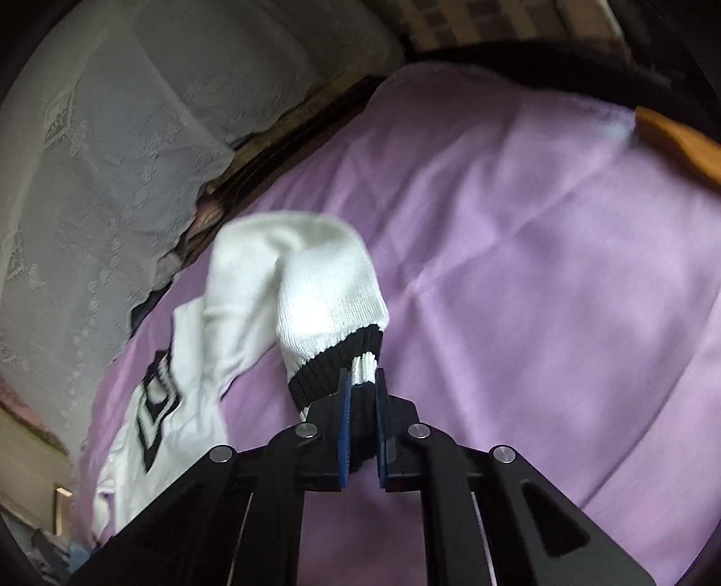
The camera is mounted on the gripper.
Q1. Give me the depth of the spot at (388, 70).
A1. about 43.5 cm

Q2. Which is farther away in this picture, the spot at (569, 482) or the spot at (203, 189)?
A2. the spot at (203, 189)

Q3. What depth does the camera see the spot at (272, 108) at?
A3. about 43.2 cm

Q4. is the spot at (182, 249) nearer to camera compared to the spot at (157, 181)
Answer yes or no.
A4. no

Q5. For the log: distance between the spot at (157, 181) and the spot at (388, 70)?
A5. about 54.8 cm

Q6. What depth does the camera see the spot at (295, 443) at?
A6. about 7.3 cm

Q7. The spot at (182, 249) from the spot at (203, 189), distance?
A7. about 16.6 cm

